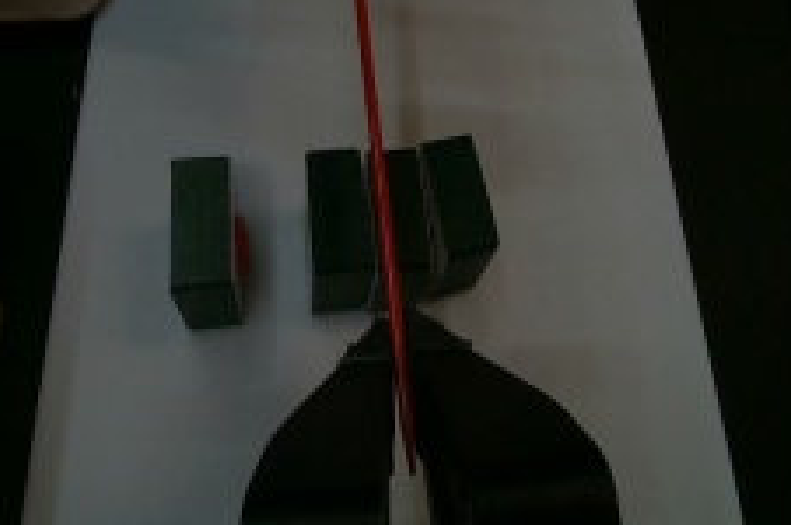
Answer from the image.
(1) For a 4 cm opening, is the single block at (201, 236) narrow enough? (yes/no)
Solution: Yes.
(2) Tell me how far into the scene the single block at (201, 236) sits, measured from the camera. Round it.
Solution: 0.17 m.
